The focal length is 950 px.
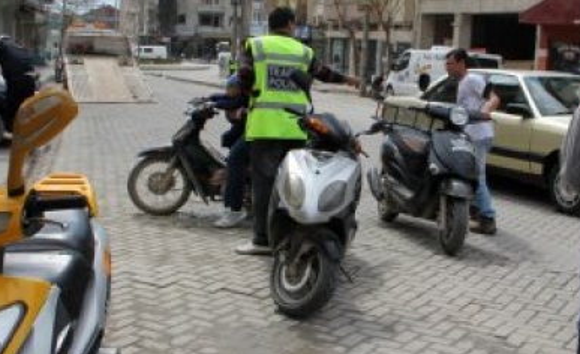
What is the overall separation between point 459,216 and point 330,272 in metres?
2.26

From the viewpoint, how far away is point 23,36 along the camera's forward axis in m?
50.2

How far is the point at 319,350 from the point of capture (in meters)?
5.19

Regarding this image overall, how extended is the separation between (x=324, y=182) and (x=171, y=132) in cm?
1099

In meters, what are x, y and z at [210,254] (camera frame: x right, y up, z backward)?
(-0.61, -0.59, -7.33)

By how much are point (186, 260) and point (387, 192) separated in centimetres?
224

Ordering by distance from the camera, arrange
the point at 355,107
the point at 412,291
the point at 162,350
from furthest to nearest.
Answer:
the point at 355,107 → the point at 412,291 → the point at 162,350

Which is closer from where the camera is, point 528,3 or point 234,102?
point 234,102

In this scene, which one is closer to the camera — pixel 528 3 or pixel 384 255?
pixel 384 255

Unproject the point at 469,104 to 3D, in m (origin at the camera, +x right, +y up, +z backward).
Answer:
(1.69, 0.68, -8.89)

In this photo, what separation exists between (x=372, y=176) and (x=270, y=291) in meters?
2.93

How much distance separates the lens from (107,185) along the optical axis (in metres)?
10.5

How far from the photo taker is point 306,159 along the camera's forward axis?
6.05m

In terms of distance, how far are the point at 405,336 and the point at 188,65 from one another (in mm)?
63773

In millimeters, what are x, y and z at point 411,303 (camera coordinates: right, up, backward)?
(791, -825, -6185)

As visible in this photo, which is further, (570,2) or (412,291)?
(570,2)

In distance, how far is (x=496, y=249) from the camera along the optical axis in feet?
26.4

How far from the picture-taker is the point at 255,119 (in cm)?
686

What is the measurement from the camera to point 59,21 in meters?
69.4

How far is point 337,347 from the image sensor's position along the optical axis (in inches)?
207

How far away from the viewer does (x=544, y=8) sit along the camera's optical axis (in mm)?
30108

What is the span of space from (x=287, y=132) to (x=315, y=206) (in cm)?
123

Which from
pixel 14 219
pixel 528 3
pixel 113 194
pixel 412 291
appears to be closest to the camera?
pixel 14 219
